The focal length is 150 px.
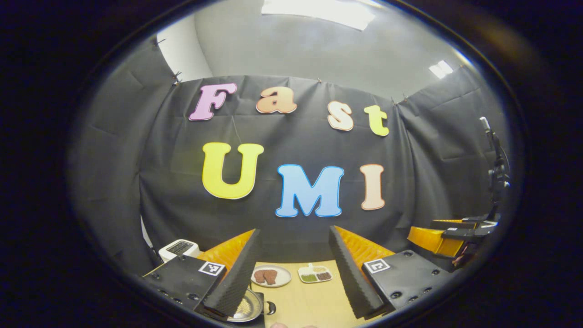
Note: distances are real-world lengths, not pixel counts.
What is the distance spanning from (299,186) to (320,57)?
975 mm

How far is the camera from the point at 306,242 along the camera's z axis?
0.419m

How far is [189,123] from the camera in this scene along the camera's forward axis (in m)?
0.427

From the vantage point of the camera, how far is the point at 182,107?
17.06 inches

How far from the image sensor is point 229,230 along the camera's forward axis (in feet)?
1.300

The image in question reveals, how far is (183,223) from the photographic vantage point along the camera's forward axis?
0.374 m

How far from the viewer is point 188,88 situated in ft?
1.470

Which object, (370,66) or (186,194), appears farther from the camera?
(370,66)

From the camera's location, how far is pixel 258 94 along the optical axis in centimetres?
47.2

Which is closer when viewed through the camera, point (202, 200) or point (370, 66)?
point (202, 200)

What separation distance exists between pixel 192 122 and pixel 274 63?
72.1 centimetres

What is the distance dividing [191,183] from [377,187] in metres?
0.661

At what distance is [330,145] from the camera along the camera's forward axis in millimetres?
479

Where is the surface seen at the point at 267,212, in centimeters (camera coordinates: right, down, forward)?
(-7.3, 16.5, 41.9)

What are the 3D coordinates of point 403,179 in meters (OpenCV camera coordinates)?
(0.494, 0.071, 0.498)

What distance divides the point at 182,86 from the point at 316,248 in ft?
3.177
